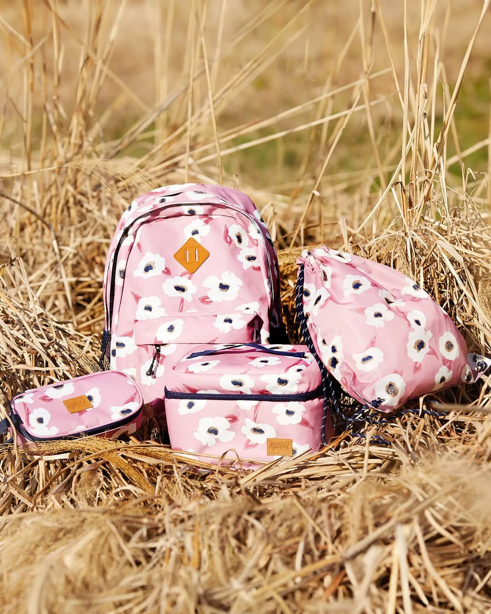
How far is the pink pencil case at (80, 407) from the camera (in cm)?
260.3
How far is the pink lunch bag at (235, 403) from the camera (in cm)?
259.9
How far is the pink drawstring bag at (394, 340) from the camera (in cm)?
256.8
